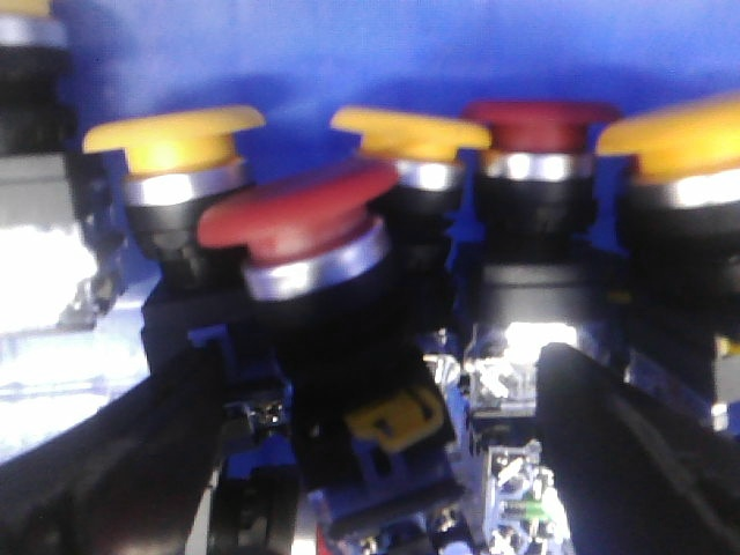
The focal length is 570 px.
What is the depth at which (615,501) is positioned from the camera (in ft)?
0.28

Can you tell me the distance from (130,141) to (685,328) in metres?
0.11

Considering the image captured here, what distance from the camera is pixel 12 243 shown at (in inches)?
4.40

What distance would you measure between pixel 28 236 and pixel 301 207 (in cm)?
5.9

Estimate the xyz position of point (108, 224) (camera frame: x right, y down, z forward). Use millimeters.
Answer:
(-56, -6, 123)

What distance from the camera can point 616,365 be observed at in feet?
0.41

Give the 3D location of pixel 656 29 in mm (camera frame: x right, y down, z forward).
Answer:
(73, -57, 147)

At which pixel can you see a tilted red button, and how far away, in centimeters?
(298, 221), 9.2 centimeters

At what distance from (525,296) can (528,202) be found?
0.066ft

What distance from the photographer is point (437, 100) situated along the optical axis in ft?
0.48

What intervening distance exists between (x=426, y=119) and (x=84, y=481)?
0.08 meters

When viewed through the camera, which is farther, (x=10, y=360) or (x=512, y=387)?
(x=10, y=360)

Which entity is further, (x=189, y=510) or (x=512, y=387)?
(x=512, y=387)

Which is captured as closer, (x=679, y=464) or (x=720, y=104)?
(x=679, y=464)

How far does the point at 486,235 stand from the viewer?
0.13 meters

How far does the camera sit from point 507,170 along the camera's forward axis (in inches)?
4.76

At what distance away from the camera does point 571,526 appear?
0.10m

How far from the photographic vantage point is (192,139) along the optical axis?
0.356 ft
